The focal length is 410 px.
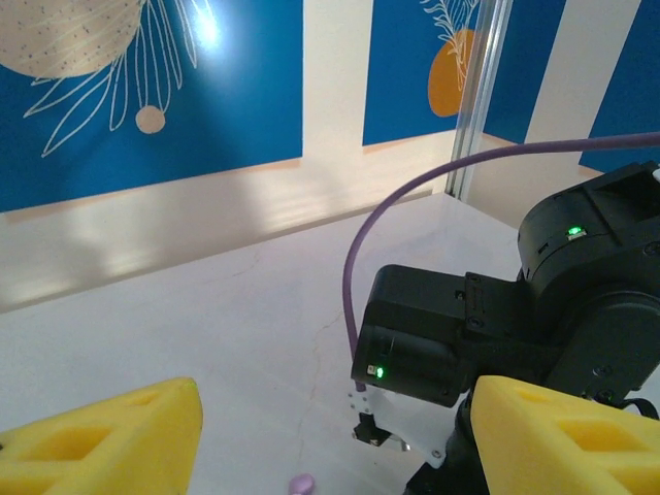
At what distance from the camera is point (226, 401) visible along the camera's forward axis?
416 millimetres

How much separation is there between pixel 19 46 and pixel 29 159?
4.74 inches

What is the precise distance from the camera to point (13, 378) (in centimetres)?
42.9

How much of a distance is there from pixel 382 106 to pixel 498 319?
0.598 meters

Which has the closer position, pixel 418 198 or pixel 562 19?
pixel 562 19

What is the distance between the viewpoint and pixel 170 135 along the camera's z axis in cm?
54.7

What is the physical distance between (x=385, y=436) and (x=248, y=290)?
0.332 m

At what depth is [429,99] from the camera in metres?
0.779

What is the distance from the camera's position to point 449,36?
0.734m

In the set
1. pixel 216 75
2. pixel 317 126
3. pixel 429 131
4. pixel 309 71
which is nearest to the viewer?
pixel 216 75

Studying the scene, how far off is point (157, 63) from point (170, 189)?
6.55 inches

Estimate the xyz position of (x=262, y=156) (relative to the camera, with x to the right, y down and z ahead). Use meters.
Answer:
(-0.107, -0.142, 0.636)

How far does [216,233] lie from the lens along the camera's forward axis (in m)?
0.652

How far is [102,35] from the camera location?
0.456m

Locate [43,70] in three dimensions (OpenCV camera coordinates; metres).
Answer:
(-0.316, -0.194, 0.442)

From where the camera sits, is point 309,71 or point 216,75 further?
point 309,71

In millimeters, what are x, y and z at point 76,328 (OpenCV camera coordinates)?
(-312, 100, 494)

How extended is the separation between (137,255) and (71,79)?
0.245m

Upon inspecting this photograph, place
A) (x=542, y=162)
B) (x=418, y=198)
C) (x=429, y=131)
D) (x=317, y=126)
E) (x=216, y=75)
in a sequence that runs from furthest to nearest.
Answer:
(x=418, y=198) → (x=429, y=131) → (x=542, y=162) → (x=317, y=126) → (x=216, y=75)

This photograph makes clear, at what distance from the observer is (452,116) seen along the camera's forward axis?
83.7 cm

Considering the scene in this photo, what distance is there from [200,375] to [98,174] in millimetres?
291

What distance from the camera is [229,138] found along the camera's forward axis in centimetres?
59.4

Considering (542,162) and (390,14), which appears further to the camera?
(542,162)
